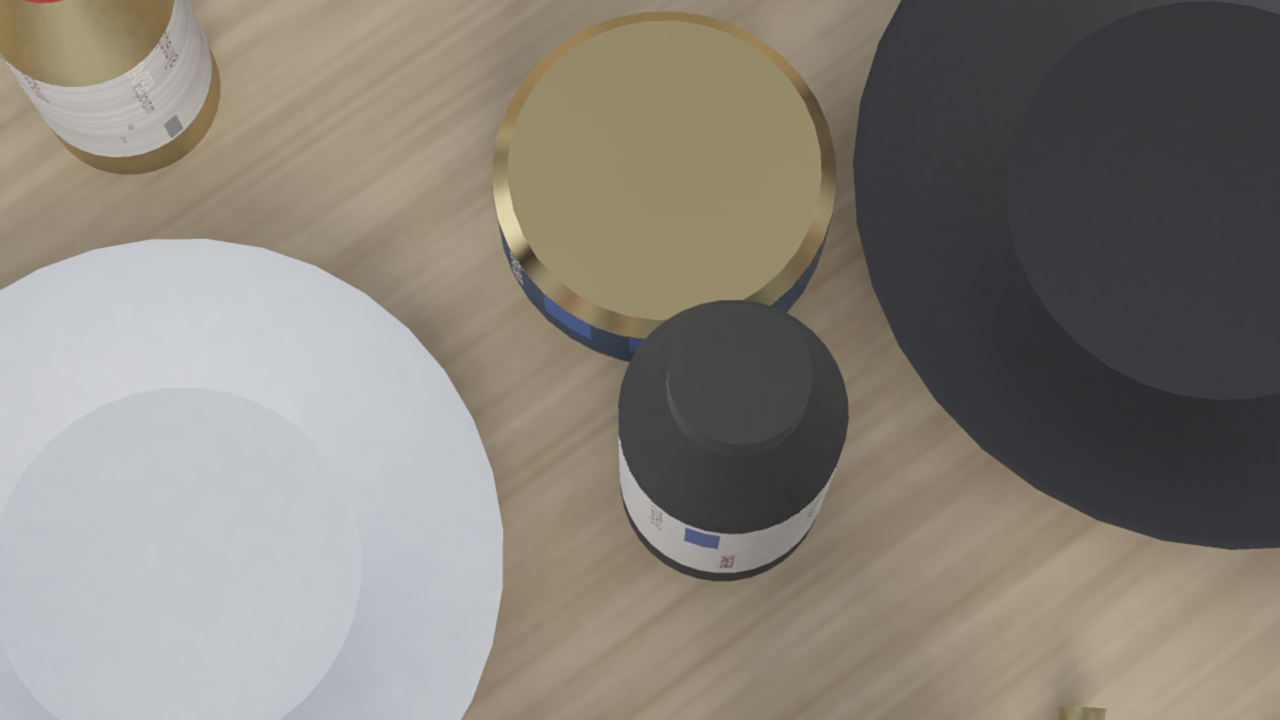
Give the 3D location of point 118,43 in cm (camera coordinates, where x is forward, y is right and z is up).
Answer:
(58.0, -11.9, 7.2)

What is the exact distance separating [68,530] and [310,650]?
0.223ft

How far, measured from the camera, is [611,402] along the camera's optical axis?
25.31 inches

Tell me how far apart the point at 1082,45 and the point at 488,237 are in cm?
16.3

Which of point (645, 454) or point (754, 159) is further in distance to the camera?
point (754, 159)

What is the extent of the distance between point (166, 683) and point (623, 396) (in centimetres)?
14.8

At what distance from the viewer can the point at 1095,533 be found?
2.083 feet

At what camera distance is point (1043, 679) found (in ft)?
2.055

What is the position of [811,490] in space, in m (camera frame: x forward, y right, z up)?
(0.552, 0.037, -0.028)

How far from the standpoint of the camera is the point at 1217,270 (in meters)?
0.647

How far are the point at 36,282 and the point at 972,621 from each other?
248mm

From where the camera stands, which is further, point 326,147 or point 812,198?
point 326,147

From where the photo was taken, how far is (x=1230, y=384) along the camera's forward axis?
25.19 inches

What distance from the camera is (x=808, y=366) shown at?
20.59 inches

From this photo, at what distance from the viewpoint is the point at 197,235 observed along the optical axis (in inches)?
25.71

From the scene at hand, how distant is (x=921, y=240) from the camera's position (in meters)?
0.638

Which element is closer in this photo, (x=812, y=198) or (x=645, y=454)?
(x=645, y=454)
